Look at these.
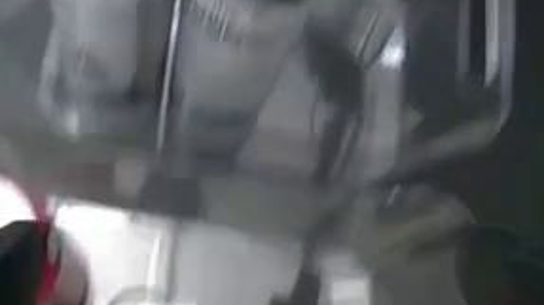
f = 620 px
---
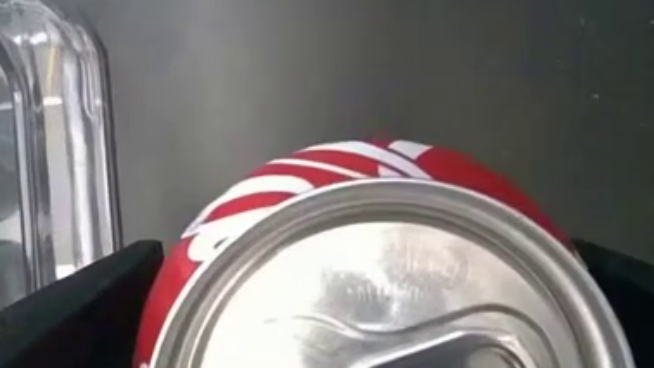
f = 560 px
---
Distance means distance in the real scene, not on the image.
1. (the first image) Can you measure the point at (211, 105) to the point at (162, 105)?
1.6 in.
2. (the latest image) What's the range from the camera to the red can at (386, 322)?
2.6 in.
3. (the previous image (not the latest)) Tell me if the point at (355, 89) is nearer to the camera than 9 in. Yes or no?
No.
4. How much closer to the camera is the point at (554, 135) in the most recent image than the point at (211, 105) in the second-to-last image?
5.2 in.
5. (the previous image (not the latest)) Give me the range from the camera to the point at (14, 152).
13.8 in.
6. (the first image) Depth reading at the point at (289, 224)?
14.7 in.
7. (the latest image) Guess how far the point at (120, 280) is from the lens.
3.5 in.
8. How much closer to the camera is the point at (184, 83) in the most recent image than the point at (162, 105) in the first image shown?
6.5 in.
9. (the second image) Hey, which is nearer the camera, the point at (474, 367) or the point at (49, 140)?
The point at (474, 367).
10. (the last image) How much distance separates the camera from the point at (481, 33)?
7.3 in.
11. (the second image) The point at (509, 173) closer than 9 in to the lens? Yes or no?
Yes.
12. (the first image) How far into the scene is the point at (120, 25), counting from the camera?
9.8 in.
